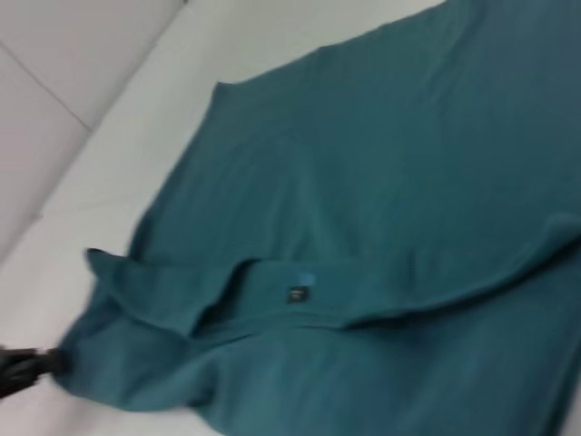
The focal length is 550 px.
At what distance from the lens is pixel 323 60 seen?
63.7cm

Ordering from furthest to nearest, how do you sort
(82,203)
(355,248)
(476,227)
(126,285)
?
(82,203) > (126,285) > (355,248) > (476,227)

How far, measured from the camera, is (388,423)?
0.975 ft

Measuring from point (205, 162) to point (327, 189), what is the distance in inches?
9.19

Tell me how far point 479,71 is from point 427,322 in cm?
23.3

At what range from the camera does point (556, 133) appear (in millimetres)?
363

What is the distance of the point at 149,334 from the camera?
0.498m

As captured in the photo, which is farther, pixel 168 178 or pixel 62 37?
pixel 62 37

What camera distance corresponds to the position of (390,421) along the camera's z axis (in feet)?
0.975

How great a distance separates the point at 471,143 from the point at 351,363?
18.5 centimetres

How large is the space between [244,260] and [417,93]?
0.694ft

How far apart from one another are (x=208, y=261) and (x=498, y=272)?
0.930 ft

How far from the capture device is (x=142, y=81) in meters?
1.061

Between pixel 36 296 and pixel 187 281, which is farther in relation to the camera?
pixel 36 296

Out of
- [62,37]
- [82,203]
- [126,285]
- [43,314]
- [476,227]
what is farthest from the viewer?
[62,37]

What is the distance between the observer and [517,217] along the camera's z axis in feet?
1.112

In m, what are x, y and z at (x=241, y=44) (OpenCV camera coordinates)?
(-0.085, -0.272, 0.856)

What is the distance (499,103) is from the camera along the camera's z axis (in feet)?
1.358

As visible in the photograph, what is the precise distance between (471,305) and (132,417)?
289mm

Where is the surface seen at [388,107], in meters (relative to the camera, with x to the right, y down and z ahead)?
(0.084, -0.102, 0.497)

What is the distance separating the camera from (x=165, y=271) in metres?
0.547

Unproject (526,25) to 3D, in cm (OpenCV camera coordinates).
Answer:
(18.9, -15.9, 45.4)

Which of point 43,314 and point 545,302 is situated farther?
point 43,314
